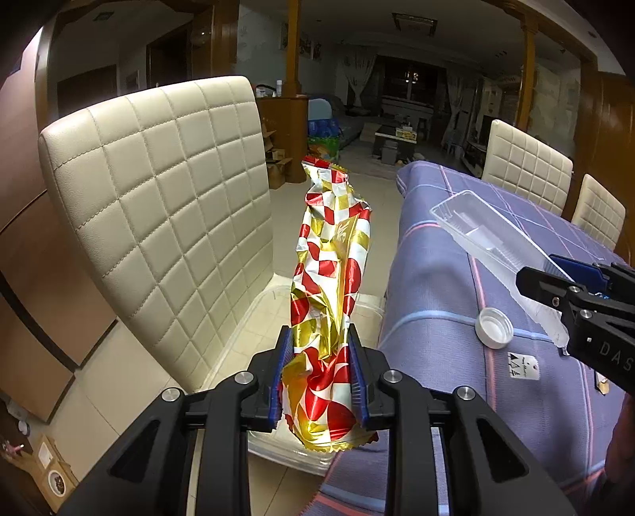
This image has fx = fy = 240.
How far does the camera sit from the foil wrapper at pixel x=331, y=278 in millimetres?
~131mm

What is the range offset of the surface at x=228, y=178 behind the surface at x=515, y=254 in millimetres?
~223mm

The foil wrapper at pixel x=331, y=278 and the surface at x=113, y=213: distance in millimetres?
~242mm

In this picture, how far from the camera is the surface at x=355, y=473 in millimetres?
~122mm

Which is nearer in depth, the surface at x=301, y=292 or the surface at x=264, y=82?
The surface at x=301, y=292

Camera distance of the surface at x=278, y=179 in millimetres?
~2124mm

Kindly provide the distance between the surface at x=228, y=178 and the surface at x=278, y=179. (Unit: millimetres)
~1888mm

